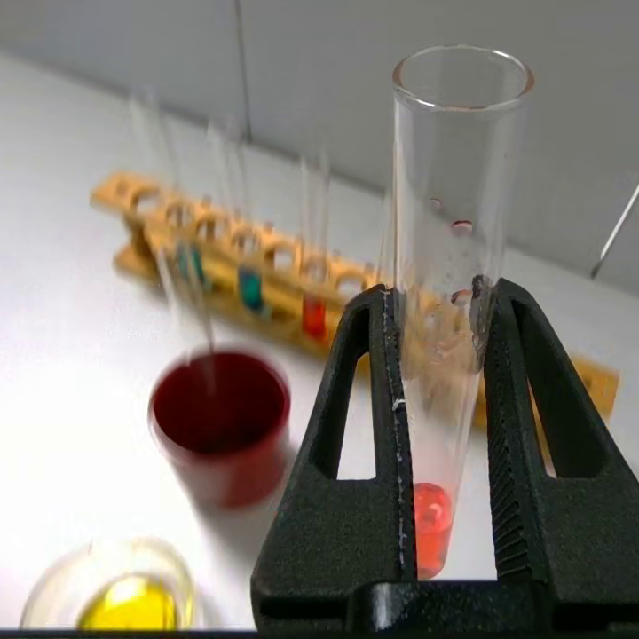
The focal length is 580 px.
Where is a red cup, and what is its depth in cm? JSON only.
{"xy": [219, 429], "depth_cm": 40.4}
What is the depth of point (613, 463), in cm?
9.2
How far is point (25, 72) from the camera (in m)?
0.688
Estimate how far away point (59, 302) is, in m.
0.480
